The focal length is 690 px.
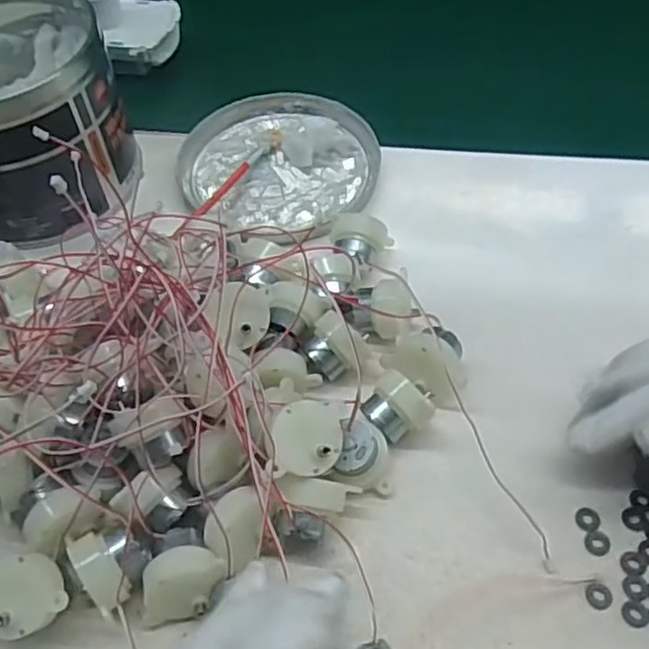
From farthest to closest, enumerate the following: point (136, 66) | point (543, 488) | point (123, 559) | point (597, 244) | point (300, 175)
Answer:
point (136, 66)
point (300, 175)
point (597, 244)
point (543, 488)
point (123, 559)

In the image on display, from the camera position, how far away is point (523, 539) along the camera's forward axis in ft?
1.012

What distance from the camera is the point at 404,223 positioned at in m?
0.425

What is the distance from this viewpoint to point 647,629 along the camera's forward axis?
0.284m

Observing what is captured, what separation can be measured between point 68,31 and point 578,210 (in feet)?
1.125

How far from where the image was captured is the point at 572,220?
419 millimetres

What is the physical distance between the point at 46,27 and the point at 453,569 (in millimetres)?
400

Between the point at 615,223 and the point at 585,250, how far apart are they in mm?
29

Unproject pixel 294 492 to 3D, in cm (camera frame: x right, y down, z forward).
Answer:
(-1.3, 7.2, 29.8)

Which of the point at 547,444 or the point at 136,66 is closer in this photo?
the point at 547,444

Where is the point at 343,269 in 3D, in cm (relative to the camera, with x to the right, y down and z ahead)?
(1.0, -3.0, 38.2)

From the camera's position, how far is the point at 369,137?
0.461m

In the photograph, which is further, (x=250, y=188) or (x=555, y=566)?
(x=250, y=188)

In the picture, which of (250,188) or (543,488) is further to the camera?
(250,188)

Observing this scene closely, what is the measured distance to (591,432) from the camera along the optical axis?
0.305 m

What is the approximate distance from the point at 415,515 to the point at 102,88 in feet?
0.960

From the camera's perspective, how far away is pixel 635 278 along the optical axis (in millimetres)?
391

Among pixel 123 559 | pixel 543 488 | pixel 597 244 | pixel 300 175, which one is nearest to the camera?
pixel 123 559

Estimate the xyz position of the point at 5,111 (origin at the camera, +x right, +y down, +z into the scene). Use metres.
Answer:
(-0.175, -0.117, 0.378)

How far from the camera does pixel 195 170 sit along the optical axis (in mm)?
458

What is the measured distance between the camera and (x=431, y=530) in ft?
1.028

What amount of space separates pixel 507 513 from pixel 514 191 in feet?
0.702

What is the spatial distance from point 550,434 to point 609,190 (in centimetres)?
17.8
